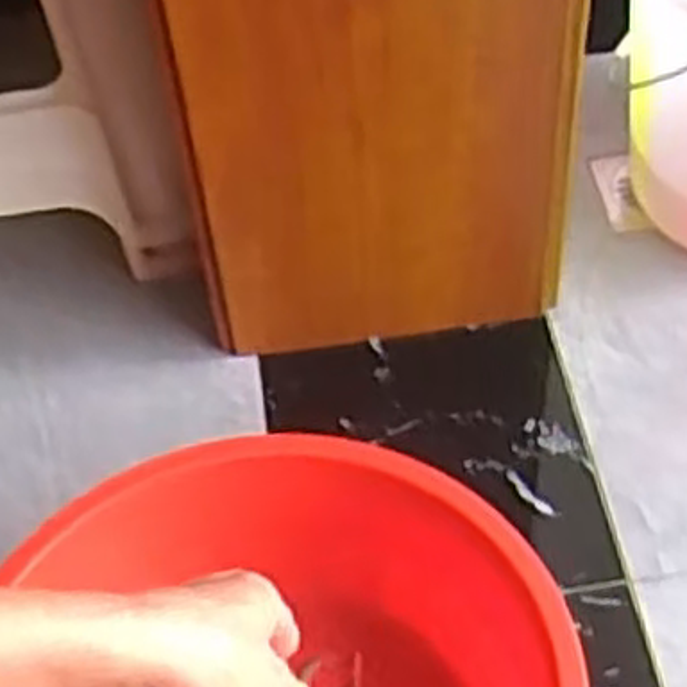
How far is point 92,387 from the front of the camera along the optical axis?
3.460 feet

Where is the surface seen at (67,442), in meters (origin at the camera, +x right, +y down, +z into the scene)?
(-0.225, 0.081, 1.020)

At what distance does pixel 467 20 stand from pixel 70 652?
1.735 feet

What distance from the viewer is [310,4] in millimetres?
798

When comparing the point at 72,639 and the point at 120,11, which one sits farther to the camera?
the point at 120,11

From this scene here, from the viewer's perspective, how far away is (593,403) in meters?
1.003

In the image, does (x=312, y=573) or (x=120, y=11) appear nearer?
(x=312, y=573)

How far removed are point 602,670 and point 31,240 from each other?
0.624m

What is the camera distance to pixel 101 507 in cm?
79.8

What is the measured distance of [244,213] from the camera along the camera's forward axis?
94.7 centimetres

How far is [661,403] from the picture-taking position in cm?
100.0

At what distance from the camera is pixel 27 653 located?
0.409 meters

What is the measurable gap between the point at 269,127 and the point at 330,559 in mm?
301

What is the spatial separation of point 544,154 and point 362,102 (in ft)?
0.473

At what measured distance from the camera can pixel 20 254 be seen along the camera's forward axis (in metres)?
1.130

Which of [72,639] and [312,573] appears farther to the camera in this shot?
[312,573]

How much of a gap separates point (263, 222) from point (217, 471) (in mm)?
228

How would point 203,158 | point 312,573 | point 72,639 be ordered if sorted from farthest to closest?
1. point 203,158
2. point 312,573
3. point 72,639

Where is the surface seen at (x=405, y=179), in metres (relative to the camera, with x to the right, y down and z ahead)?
(0.046, -0.120, 0.937)

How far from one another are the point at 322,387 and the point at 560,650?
0.367 meters

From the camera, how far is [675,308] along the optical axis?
3.493ft

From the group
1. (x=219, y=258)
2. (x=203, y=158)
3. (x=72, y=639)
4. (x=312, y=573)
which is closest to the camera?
(x=72, y=639)

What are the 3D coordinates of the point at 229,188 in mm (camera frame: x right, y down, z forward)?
(-82, -111, 926)
